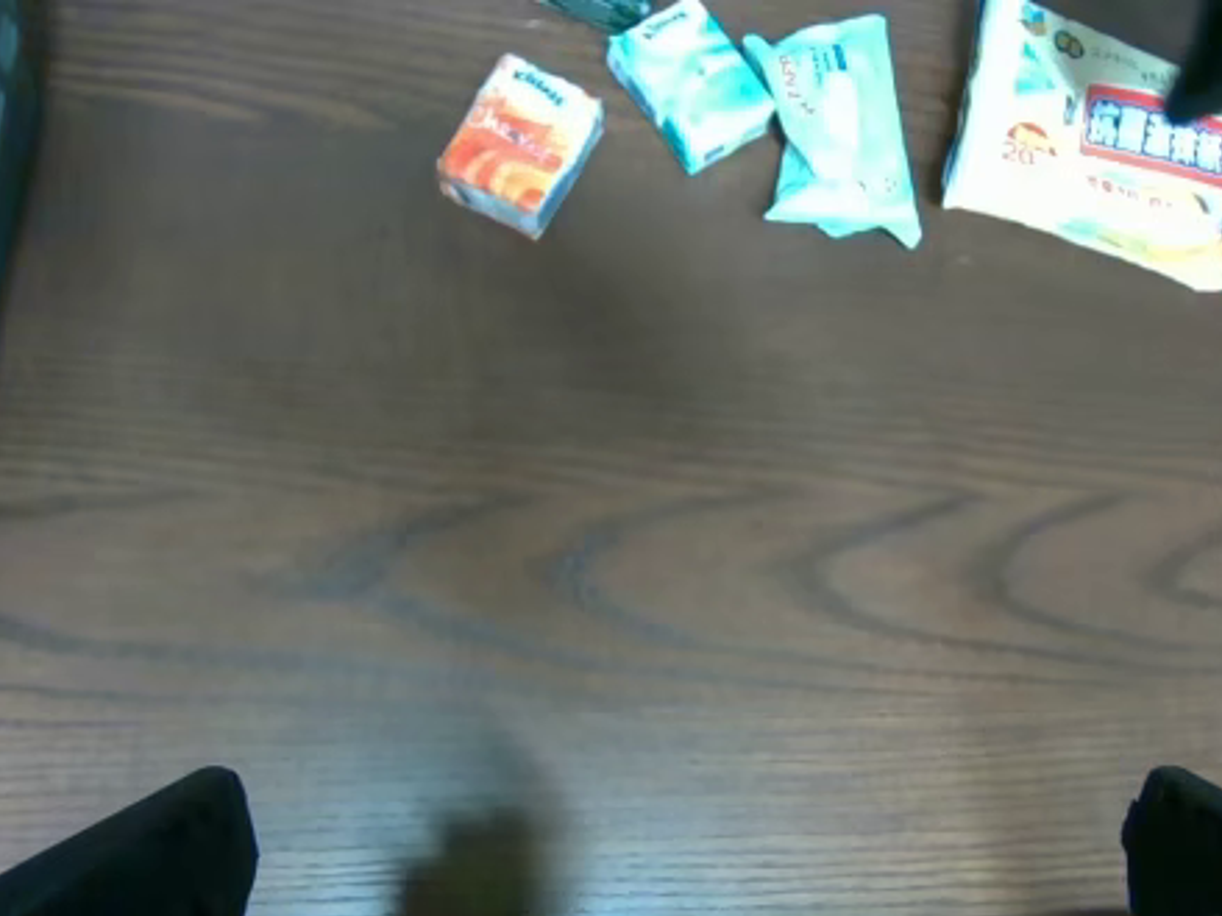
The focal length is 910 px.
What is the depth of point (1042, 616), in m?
0.443
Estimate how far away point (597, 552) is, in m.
0.410
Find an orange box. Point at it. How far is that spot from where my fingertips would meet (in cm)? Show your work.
Where the fingertips would meet: at (671, 822), depth ≈ 9.5 cm
Orange box: at (535, 123), depth ≈ 41.8 cm
Forward = object depth − fingertip depth = 41.8 − 9.5 = 32.3 cm
Right of the fingertips ≈ -6.6 cm
Down from the fingertips ≈ -20.9 cm
Distance = √(forward² + right² + down²) = √(32.3² + (-6.6)² + (-20.9)²) = 39.0 cm
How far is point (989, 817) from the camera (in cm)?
41.8
